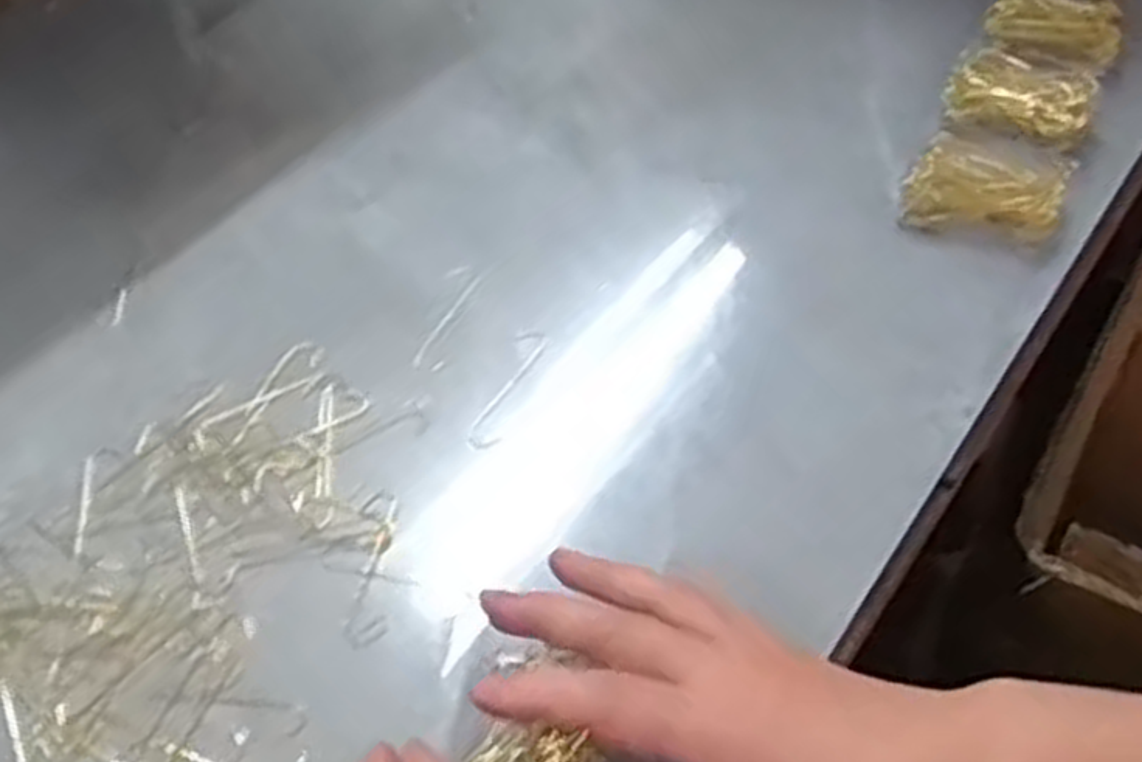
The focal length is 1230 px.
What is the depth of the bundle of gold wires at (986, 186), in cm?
57.2
